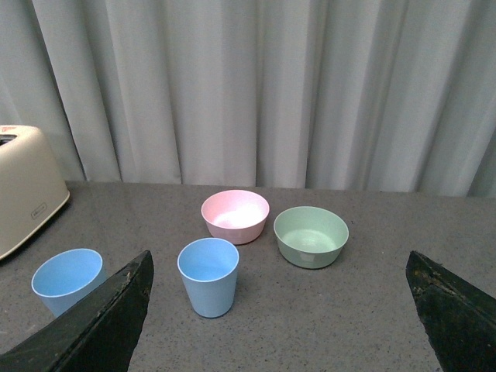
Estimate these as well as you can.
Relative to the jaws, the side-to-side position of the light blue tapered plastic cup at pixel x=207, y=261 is 7 cm left.
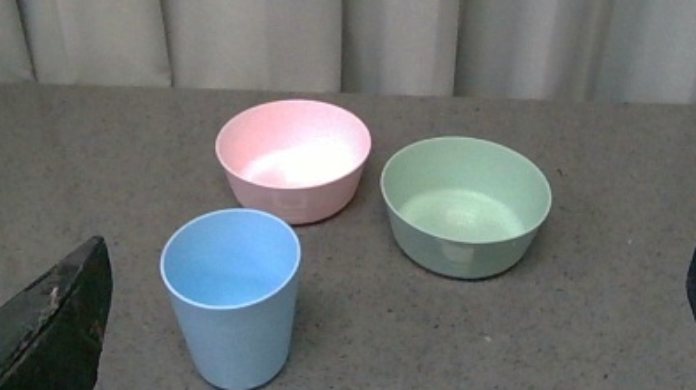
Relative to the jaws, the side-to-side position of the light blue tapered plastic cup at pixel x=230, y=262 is 7 cm left.
